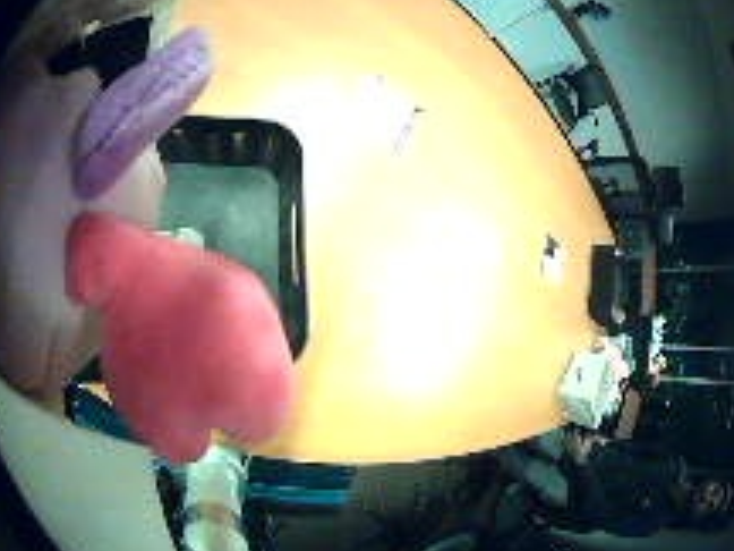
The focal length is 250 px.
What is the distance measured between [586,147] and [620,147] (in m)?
1.773

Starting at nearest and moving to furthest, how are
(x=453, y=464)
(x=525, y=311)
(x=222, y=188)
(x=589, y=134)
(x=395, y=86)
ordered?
(x=222, y=188) → (x=395, y=86) → (x=525, y=311) → (x=453, y=464) → (x=589, y=134)

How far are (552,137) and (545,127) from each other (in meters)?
0.065

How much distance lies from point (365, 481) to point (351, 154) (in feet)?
5.689

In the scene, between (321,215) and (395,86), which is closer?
(321,215)

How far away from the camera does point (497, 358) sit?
2.089ft

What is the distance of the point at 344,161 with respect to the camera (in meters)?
0.447

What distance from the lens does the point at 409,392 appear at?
0.512m

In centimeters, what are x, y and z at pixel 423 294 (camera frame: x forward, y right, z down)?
(52.3, 11.7, 4.0)

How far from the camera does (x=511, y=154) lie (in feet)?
2.175

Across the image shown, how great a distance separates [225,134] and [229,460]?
0.525 m

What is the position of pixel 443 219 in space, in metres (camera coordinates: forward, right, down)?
(0.544, 0.170, -0.127)

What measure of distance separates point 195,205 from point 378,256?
0.323m

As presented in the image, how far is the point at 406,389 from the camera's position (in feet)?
1.669

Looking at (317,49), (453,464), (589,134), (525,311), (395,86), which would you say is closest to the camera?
(317,49)

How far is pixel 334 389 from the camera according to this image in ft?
1.459

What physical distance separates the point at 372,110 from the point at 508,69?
0.709 m

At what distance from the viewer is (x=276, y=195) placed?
0.398 m

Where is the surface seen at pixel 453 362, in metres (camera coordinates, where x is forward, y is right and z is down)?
(0.564, 0.200, 0.210)

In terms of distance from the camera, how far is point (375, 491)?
1.354 m

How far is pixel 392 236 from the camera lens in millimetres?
492

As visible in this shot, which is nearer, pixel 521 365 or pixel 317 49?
pixel 317 49

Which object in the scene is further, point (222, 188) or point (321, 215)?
point (321, 215)
